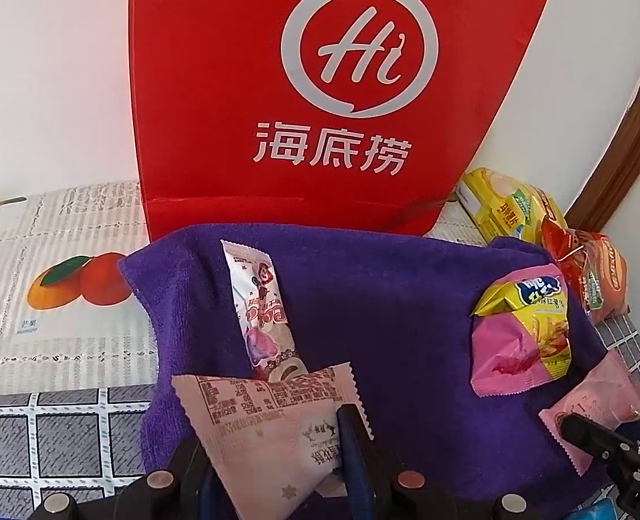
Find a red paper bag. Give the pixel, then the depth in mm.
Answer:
(336, 81), 169 mm

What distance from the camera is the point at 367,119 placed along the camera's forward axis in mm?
191

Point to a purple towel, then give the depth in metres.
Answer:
[404, 327], 0.229 metres

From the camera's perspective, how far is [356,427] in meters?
0.094

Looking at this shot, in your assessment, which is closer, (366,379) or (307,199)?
(366,379)

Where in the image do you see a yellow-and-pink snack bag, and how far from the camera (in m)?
(524,333), 0.203 m

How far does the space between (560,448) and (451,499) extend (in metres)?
0.212

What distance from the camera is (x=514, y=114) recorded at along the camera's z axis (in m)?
0.366

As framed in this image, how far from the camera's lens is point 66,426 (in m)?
0.128

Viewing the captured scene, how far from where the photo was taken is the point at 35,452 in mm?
112

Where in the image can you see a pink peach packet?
[592,407]

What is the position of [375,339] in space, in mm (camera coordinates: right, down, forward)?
(35, 49, 216)

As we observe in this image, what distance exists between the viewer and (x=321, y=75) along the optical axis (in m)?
0.165

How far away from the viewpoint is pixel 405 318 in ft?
0.766

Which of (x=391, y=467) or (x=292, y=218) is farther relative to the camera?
(x=292, y=218)

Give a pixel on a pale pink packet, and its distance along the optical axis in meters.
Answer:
[284,447], 0.086 meters

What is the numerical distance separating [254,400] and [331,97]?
15.6cm

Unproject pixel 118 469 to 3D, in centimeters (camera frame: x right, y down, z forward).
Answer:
(-9.6, 9.7, 12.5)

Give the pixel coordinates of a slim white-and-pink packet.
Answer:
[258, 316]

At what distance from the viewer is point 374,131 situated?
0.654 ft

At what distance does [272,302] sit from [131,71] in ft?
0.470

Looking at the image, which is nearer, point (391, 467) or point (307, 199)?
point (391, 467)

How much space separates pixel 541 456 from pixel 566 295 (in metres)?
0.116
